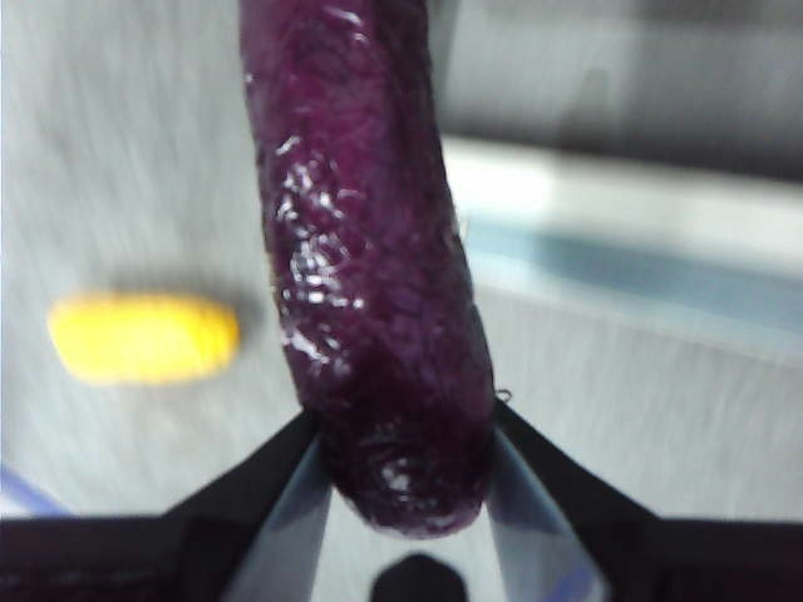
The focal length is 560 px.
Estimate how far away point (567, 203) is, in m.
0.228
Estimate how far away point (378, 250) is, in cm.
9.4
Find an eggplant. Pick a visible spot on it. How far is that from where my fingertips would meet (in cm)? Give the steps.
Where the fingertips would meet: at (416, 435), depth ≈ 12.3 cm
Eggplant: at (385, 348), depth ≈ 9.7 cm
Ahead = object depth − fingertip depth = 9.7 − 12.3 = -2.6 cm
Right of the fingertips ≈ -0.5 cm
Down from the fingertips ≈ -2.1 cm
Distance = √(ahead² + right² + down²) = √((-2.6)² + (-0.5)² + (-2.1)²) = 3.4 cm
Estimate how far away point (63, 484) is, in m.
0.404
